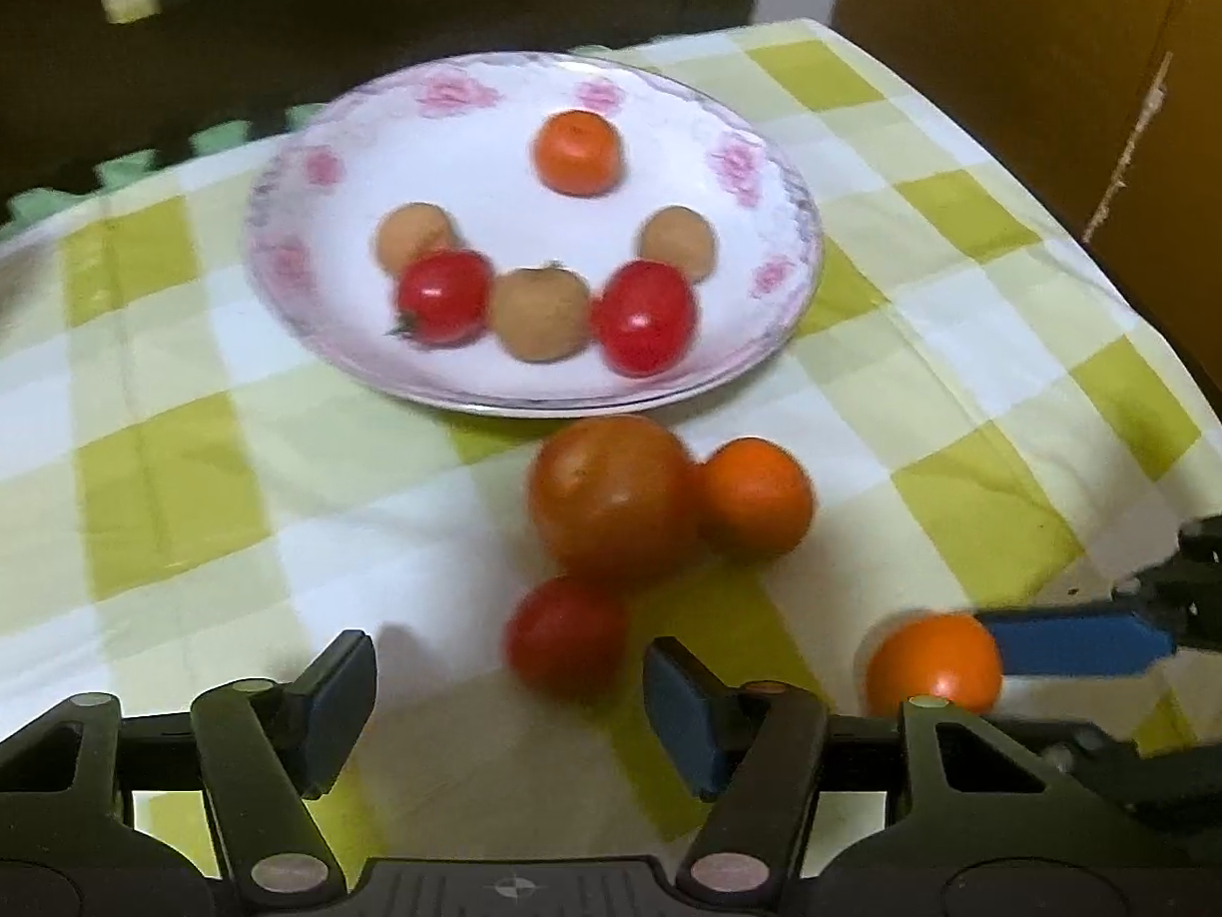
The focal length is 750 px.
How wide is the small red tomato at <567, 635>, so I know how far to open the claw? Answer in mm.
28
which one is more distant the large tomato at <612, 495> or the white flowered plate
white flowered plate
What's the distance to the small red tomato at <567, 635> from the camera position? Answer in mm.
164
Find the distance between the small orange and the camera. Answer in mm.
176
